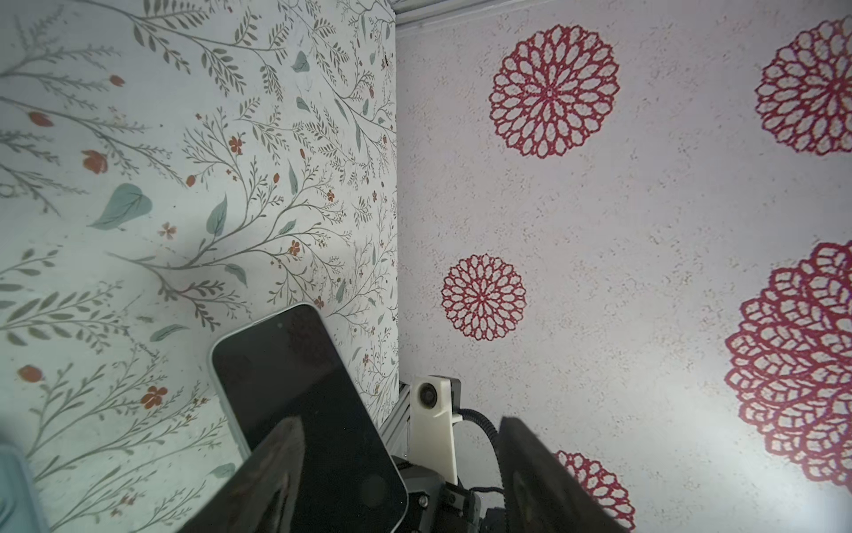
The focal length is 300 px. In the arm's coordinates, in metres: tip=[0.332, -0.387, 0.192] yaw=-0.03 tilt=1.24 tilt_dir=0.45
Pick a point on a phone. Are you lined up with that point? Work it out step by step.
Phone: at (279, 371)
Spot straight below the gripper: (68, 365)
Error right in the image ≈ 0.061 m
Error up in the image ≈ -0.012 m
Image right, in the arm's axes = (cos(yaw), sin(yaw)) = (cos(-0.03), sin(-0.03)) = (1.000, -0.030)
Image up, in the arm's axes = (-sin(yaw), cos(yaw)) = (0.030, 1.000)
Move = error right · image right + error up · image up = 0.061 · (1.000, -0.030) + (-0.012) · (0.030, 1.000) = (0.061, -0.014) m
Target = tip + move = (0.332, -0.387) + (0.061, -0.014) = (0.393, -0.401) m
Distance to move = √(0.061² + (-0.014)²) = 0.063 m
Lined up (within 0.02 m)? 0.063 ≥ 0.02, so no
